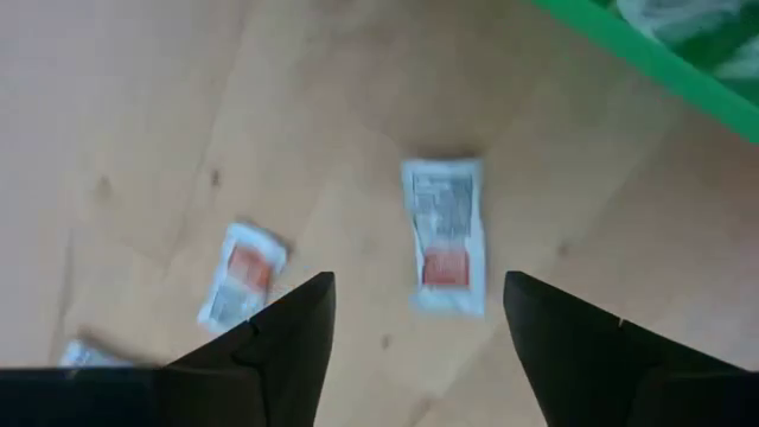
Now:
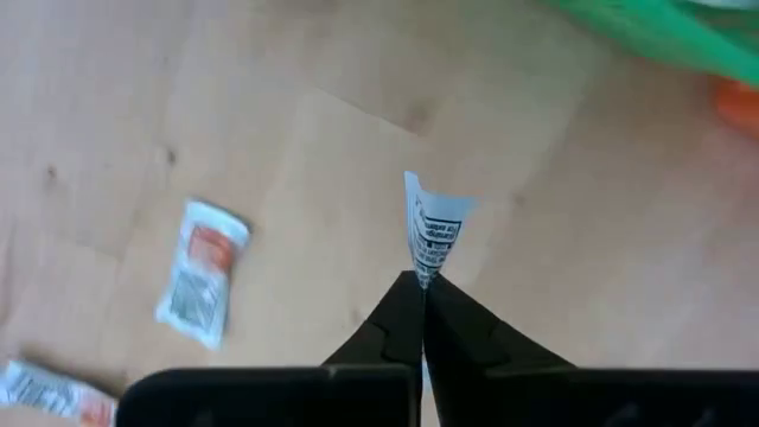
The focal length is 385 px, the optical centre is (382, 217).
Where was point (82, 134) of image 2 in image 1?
[131, 150]
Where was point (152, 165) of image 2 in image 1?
[196, 184]
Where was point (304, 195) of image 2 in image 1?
[343, 225]
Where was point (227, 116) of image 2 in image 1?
[270, 143]
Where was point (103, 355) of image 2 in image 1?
[150, 344]
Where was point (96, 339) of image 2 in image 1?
[144, 331]
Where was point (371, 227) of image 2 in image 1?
[409, 262]
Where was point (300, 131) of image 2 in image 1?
[344, 163]
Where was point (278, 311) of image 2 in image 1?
hidden
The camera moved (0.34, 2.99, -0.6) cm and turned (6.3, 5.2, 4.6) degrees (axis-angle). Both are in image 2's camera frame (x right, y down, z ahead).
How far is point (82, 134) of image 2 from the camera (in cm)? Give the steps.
In image 1: (131, 150)
Lens distortion: small
Without the rotation = (131, 150) rotated by (-6.3, -5.2, -4.6) degrees = (78, 213)
Shift in y = 213 - 134 = 79 px
Pixels from centre = 213 - 217 = -4 px
Depth = (focal length * move down - pixels from centre * move ahead) / shift = (385 * 2.99 - (-4) * (-0.6)) / 79 = (1151.15 - 2.4) / 79 = 1148.75 / 79 = 14.5 cm
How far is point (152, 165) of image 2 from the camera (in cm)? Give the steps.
In image 1: (196, 184)
Lens distortion: small
Without the rotation = (196, 184) rotated by (-6.3, -5.2, -4.6) degrees = (151, 243)
Shift in y = 243 - 165 = 78 px
Pixels from centre = 243 - 217 = 26 px
Depth = (focal length * move down - pixels from centre * move ahead) / shift = (385 * 2.99 - 26 * (-0.6)) / 78 = (1151.15 - (-15.6)) / 78 = 1166.75 / 78 = 15.0 cm
